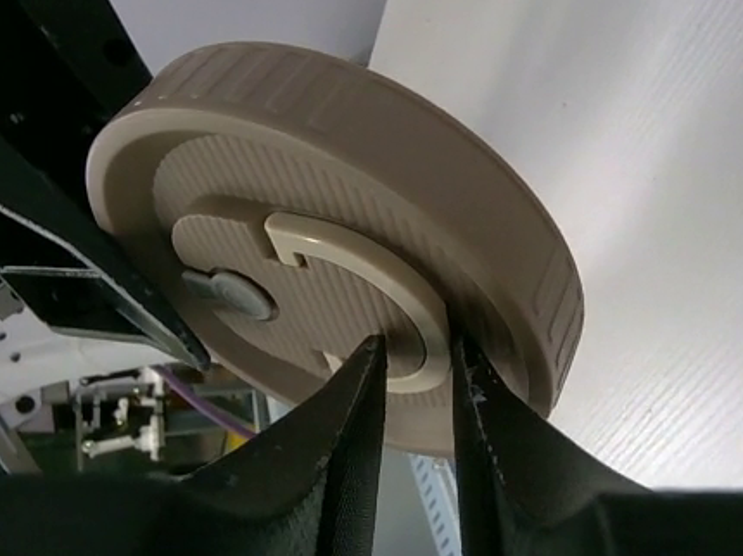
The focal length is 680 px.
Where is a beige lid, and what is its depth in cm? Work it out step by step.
Location: (306, 206)
Edges: (123, 112), (564, 376)
Size in pixels = √((564 - 123)² + (376 - 112)²) = 514 px
True size ≈ 9.6 cm
Distance = focal length · true size / size in pixels = 680 · 9.6 / 514 = 12.7 cm
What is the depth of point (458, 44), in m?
0.491
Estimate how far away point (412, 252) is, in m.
0.124
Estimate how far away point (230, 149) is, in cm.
12.8
